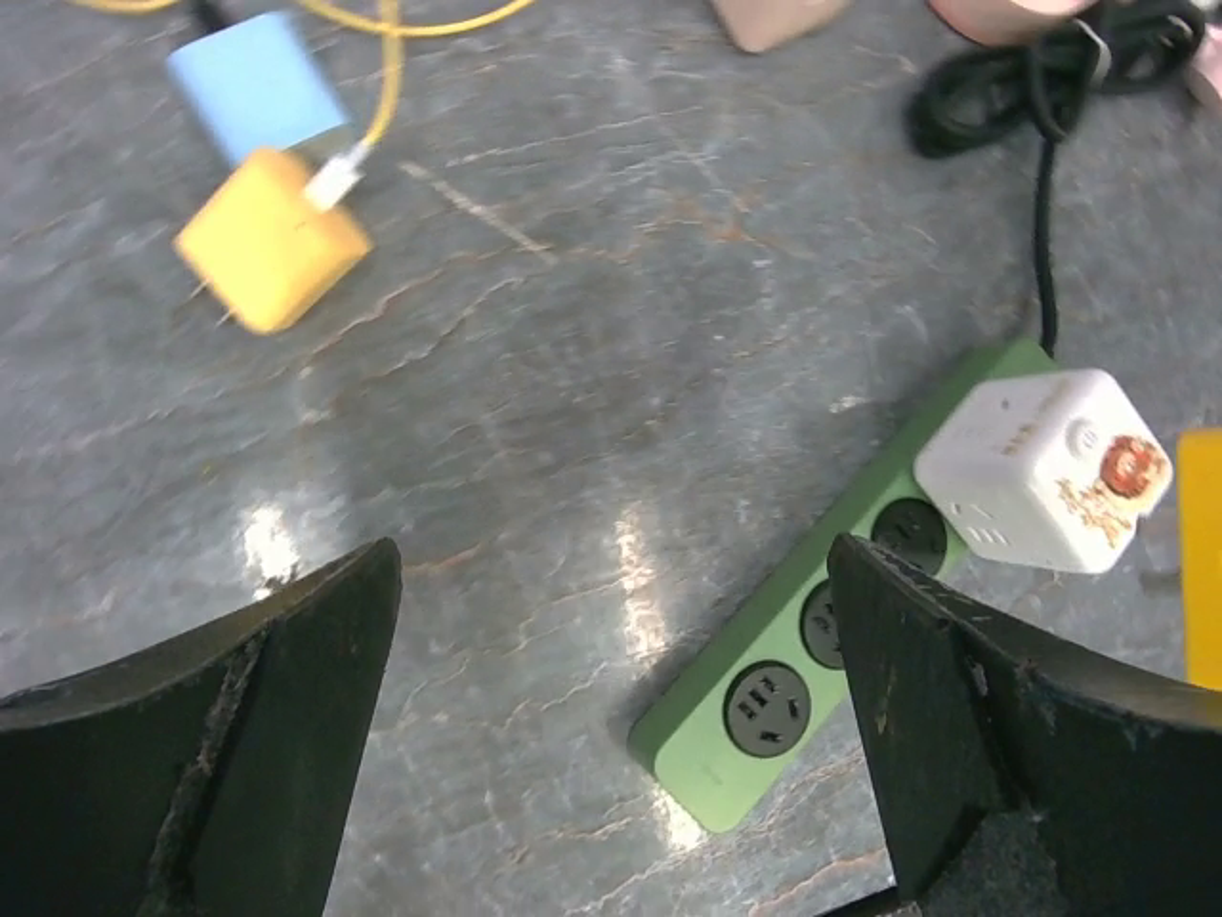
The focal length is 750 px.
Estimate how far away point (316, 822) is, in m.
0.109
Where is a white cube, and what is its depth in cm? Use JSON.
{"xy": [1043, 470], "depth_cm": 25.1}
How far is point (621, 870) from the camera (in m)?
0.297
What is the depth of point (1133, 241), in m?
0.387
